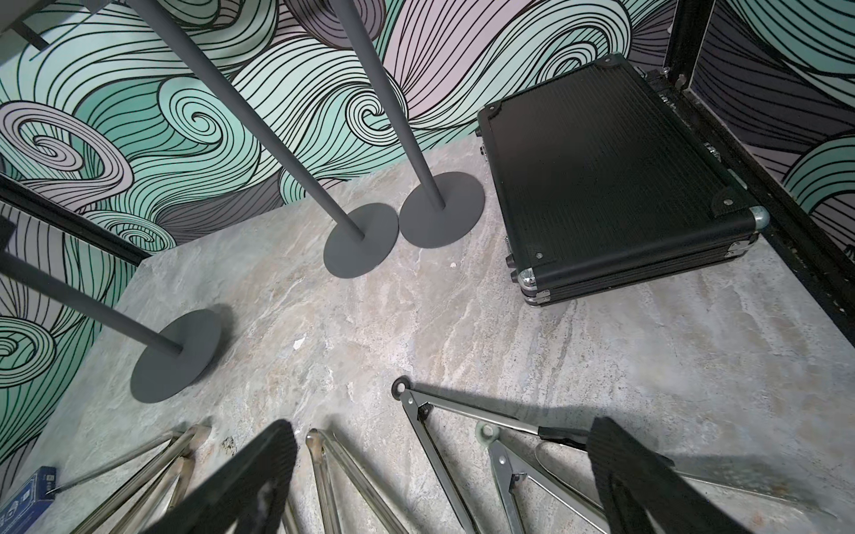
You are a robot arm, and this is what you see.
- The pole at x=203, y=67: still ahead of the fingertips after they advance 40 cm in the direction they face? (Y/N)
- N
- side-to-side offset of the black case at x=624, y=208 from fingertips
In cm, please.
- Right: 18.7 cm
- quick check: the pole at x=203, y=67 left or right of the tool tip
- Left
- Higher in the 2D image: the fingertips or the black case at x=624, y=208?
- The black case at x=624, y=208
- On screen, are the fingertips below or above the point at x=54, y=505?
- Above
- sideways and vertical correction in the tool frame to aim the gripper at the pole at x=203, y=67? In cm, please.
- Left: 21.9 cm; up: 11.6 cm
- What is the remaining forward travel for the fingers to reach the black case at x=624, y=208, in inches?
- 9.1 in
